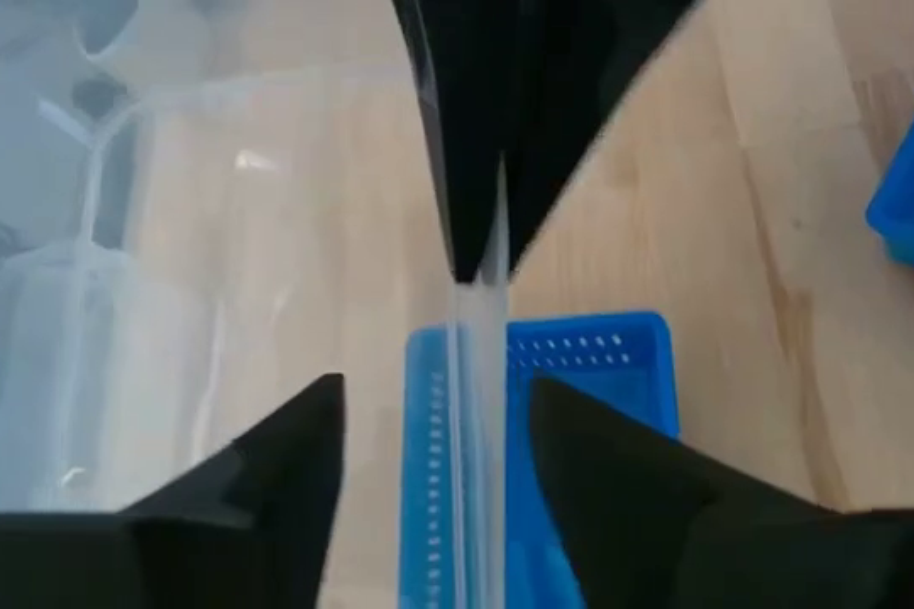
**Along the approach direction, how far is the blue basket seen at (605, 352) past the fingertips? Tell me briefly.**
Roughly 13.0cm.

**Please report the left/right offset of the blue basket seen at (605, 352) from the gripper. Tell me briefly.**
Estimate: 8.7cm to the right.

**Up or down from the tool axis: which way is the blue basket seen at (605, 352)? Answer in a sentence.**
Go down.

